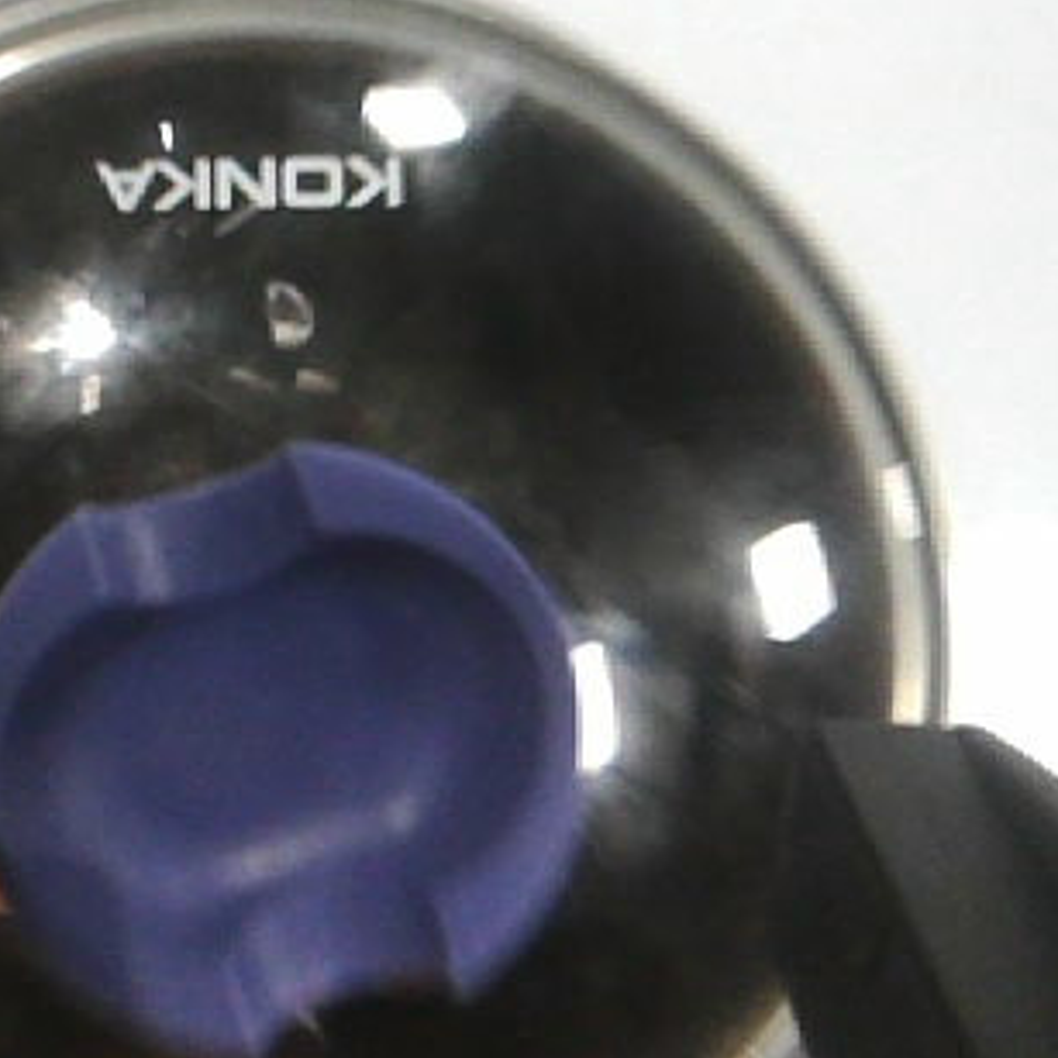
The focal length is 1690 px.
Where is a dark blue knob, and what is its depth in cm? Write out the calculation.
Pixel: (270, 728)
Edge pixels: (193, 488), (351, 995)
Size in the image = sqrt((351 - 193)^2 + (995 - 488)^2) = 531 px
Actual size: about 5.4 cm
Depth = focal length * actual size / size in the image = 1690 * 5.4 / 531 = 17.2 cm
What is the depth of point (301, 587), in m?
0.172
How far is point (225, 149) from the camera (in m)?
0.209
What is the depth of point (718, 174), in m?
0.217
